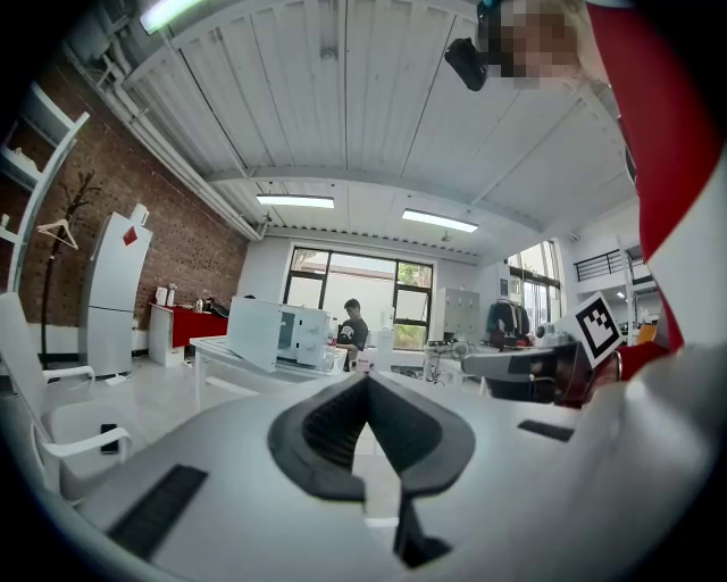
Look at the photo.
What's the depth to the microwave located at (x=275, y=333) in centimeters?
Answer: 53 cm.
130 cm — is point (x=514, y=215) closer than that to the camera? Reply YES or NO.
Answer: NO.
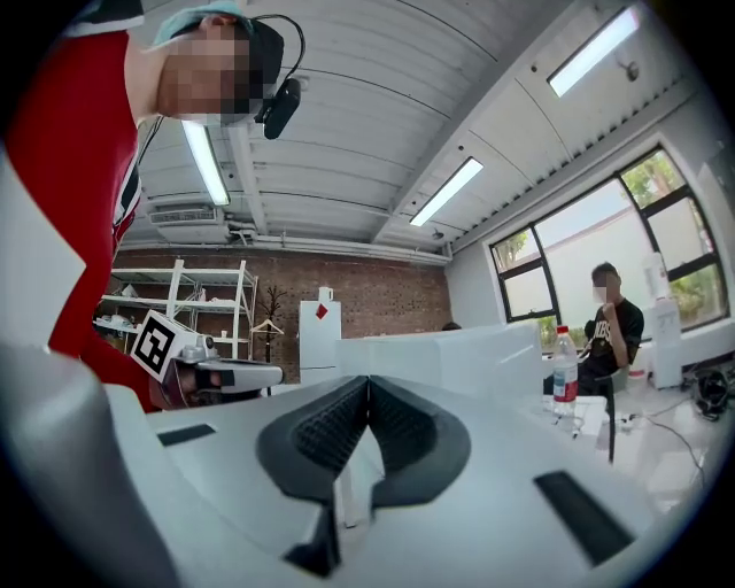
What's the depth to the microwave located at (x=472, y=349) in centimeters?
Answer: 15 cm.
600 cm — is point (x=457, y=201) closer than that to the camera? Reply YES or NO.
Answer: YES.
